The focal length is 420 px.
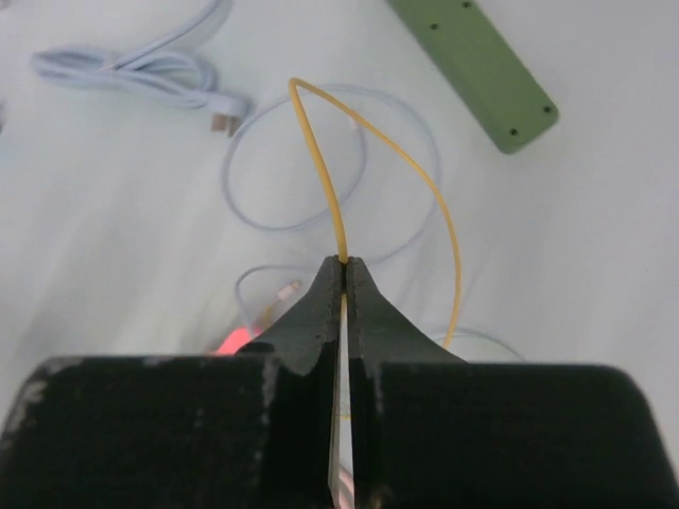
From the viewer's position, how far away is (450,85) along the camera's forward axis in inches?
16.61

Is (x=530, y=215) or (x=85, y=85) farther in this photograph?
(x=85, y=85)

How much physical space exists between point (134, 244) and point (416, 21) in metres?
0.348

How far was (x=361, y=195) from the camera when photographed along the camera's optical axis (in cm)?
40.8

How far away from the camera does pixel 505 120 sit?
37.4 centimetres

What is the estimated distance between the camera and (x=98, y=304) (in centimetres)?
40.8

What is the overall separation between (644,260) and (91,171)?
54.3 centimetres

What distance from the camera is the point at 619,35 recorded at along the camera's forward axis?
1.365 ft

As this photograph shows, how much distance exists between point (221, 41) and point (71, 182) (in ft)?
0.723

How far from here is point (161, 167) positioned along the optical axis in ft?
1.427

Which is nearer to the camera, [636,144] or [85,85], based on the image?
[636,144]

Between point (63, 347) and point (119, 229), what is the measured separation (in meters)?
0.128

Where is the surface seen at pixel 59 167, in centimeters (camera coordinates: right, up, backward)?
(-33.3, 7.2, -44.7)

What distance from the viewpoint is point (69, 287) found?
1.358 feet

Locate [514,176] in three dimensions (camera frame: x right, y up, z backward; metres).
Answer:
(0.134, 0.054, -0.398)

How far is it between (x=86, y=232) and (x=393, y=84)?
350 mm

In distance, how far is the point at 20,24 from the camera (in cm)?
48.5

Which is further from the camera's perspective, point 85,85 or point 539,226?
point 85,85

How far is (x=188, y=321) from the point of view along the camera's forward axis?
0.396 meters

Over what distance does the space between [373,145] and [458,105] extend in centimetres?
8.9

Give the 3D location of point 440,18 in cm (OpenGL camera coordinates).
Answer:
(6.6, 20.0, -40.3)
